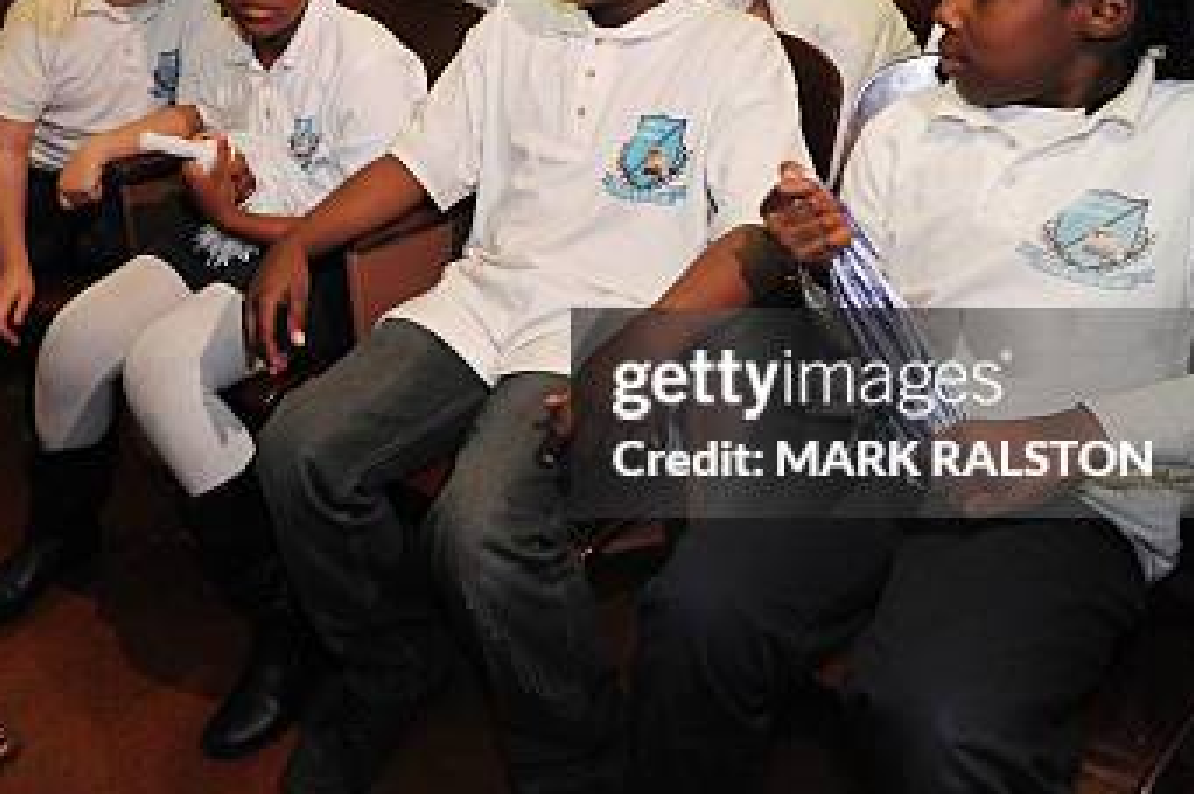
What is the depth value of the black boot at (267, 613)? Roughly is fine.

181cm

